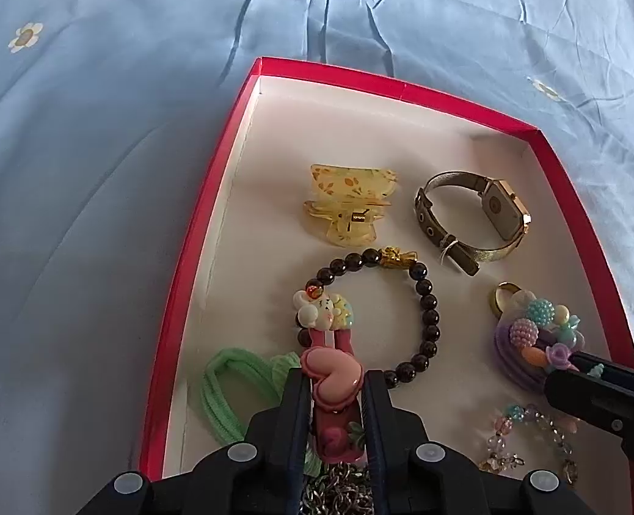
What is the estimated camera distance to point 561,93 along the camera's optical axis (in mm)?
344

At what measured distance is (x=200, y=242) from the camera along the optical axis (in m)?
0.142

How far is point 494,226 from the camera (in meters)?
0.200

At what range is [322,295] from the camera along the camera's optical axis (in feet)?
0.467

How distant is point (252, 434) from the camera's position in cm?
8.6

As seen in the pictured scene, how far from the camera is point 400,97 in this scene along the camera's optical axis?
234mm

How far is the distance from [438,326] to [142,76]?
0.278 m

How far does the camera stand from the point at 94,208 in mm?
153

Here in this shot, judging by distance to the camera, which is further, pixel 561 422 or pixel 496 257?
pixel 496 257

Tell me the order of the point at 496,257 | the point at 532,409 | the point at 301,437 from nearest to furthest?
the point at 301,437 < the point at 532,409 < the point at 496,257

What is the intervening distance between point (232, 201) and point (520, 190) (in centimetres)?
18.4

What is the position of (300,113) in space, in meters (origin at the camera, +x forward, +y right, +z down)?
(0.227, -0.011, -0.091)

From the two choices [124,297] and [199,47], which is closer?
[124,297]

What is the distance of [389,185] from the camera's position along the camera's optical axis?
171 mm

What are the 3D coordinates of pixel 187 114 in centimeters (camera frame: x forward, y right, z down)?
(20.9, -7.9, -8.8)

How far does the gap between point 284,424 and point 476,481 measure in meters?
0.048

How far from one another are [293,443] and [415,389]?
7.5cm

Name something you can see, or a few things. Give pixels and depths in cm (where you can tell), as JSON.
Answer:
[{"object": "gold charm", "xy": [397, 259], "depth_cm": 16.8}, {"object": "green elastic hair tie", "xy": [230, 391]}, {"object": "clear pastel bead bracelet", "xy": [532, 437]}, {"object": "gold mesh-strap watch", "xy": [474, 214]}]
